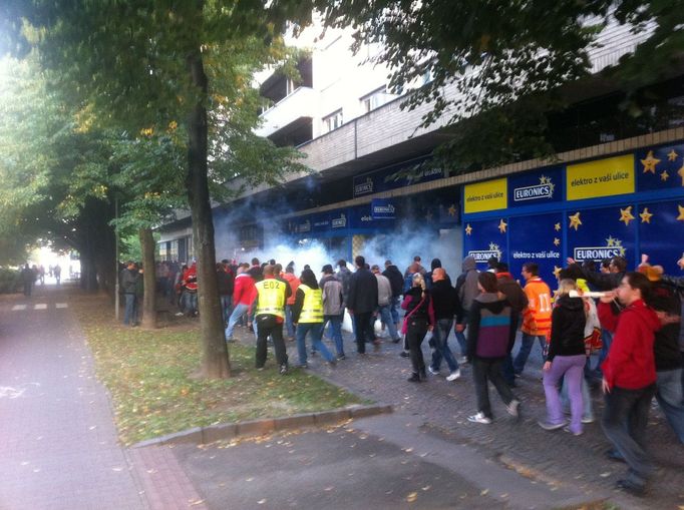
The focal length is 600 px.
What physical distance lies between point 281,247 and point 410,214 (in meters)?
9.83

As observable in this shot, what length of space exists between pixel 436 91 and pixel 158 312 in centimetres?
1238

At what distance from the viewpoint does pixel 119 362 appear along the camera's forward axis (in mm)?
10422

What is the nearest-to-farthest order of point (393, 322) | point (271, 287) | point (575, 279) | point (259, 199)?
1. point (575, 279)
2. point (271, 287)
3. point (393, 322)
4. point (259, 199)

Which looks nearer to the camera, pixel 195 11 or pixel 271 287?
pixel 195 11

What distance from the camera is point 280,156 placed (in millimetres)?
15297

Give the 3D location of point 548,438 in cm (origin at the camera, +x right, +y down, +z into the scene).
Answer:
(190, 169, 556)

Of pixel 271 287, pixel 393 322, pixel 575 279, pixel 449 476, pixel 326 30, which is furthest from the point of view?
pixel 393 322

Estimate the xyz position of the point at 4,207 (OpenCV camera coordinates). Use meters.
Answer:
(-9.82, -1.37, 17.55)

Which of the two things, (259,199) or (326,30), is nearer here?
(326,30)

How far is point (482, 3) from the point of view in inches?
221

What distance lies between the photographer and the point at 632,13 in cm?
537

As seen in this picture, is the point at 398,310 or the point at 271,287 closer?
the point at 271,287

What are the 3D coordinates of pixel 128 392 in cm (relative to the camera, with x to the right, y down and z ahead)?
(-285, 183, 805)

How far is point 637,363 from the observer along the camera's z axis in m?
4.22

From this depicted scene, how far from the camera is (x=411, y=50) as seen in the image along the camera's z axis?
321 inches

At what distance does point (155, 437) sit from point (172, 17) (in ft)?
13.6

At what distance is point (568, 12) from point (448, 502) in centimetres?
444

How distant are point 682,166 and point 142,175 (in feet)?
34.6

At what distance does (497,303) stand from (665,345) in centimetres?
163

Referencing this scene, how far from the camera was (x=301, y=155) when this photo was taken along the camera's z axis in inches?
632

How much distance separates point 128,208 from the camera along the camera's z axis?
16.9 m

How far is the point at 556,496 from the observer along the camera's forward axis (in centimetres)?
425
